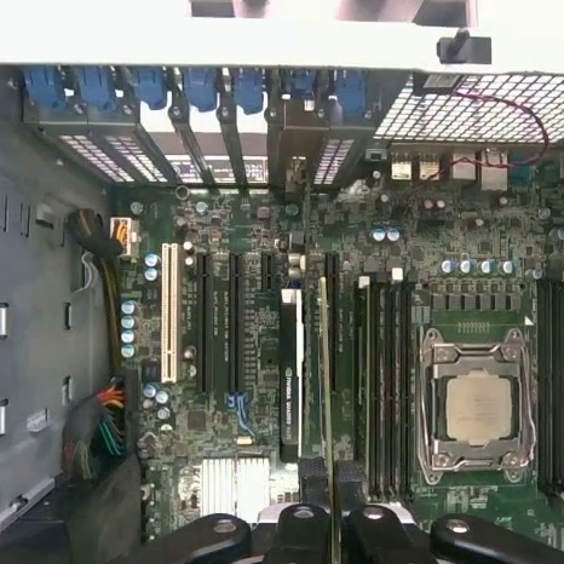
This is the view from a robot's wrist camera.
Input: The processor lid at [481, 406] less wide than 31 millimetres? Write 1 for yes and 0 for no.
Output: 0
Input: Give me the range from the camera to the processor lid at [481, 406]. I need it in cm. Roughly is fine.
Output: about 31 centimetres
